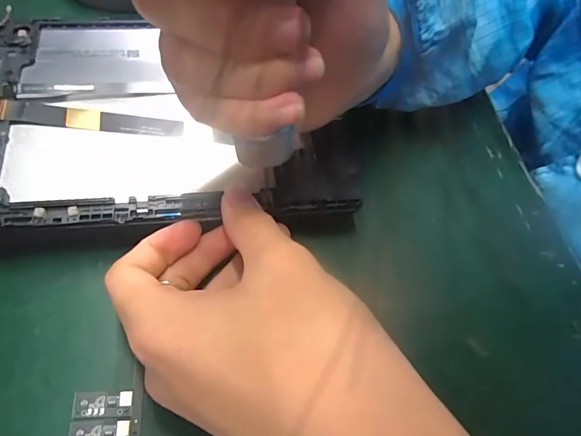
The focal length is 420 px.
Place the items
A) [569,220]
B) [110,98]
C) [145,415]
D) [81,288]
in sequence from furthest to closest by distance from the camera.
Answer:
1. [569,220]
2. [110,98]
3. [81,288]
4. [145,415]

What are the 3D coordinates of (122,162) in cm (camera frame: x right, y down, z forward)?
(-9.4, -3.0, 22.7)

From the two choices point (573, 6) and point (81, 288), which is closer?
point (81, 288)

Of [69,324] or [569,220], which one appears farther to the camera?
[569,220]

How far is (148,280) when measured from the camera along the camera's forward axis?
16.1 cm

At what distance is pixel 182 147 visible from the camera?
0.226m

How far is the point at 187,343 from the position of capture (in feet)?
0.438

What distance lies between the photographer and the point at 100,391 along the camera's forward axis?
178 mm

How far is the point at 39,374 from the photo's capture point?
17.7 centimetres

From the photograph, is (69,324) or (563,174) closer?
(69,324)

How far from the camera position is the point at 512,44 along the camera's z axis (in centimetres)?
27.0

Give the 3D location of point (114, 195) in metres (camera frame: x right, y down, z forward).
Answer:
(-0.099, -0.013, 0.228)

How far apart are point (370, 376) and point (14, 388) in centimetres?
15.6

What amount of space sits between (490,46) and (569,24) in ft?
0.297

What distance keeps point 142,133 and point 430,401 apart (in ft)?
0.617

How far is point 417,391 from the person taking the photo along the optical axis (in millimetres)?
131

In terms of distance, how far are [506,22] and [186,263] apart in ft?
0.745

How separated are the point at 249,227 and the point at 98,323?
3.64 inches

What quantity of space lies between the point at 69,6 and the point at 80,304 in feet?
0.811

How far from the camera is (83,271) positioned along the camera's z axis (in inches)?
8.05

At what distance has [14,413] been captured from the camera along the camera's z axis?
16.7 centimetres

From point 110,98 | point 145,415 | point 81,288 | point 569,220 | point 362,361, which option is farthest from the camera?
point 569,220

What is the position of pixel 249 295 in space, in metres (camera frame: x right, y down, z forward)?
(-0.015, 0.027, 0.145)
